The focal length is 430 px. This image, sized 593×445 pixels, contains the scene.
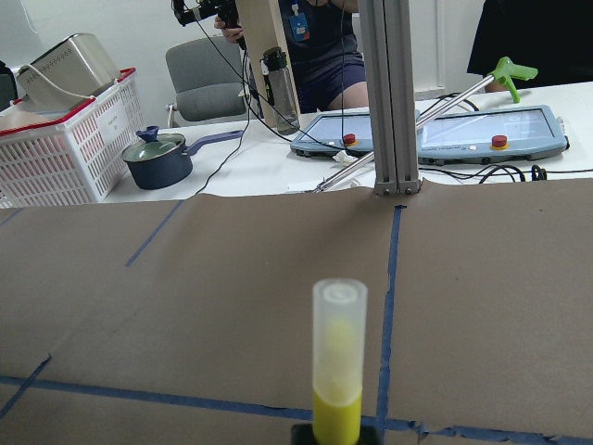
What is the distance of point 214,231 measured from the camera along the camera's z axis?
68.8cm

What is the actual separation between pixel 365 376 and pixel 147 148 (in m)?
0.900

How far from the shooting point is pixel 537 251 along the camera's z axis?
1.648ft

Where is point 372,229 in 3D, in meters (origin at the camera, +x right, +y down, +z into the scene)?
(0.105, 0.012, 0.606)

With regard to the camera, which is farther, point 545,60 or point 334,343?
point 545,60

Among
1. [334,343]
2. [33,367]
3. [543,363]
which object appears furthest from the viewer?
[33,367]

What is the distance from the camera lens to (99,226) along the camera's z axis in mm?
780

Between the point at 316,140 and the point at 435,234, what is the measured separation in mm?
586

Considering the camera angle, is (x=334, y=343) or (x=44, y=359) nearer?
(x=334, y=343)

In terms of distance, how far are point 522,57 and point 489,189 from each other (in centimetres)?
90.4

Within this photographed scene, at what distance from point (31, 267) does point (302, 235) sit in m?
0.460

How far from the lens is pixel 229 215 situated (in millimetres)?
721

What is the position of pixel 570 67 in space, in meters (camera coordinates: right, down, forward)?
(0.794, -0.448, 1.241)

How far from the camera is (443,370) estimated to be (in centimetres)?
39.7

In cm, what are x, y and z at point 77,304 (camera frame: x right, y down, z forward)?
(-30.7, 11.6, 59.7)

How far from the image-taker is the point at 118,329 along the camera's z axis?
1.763ft

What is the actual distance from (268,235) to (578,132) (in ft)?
2.424

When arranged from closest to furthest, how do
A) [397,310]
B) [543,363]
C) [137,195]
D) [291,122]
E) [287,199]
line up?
1. [543,363]
2. [397,310]
3. [287,199]
4. [137,195]
5. [291,122]

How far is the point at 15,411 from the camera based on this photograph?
0.459 meters

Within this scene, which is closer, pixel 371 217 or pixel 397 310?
pixel 397 310

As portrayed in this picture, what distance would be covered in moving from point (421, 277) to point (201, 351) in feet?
0.873

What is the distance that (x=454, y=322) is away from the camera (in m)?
0.442

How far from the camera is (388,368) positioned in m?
0.411
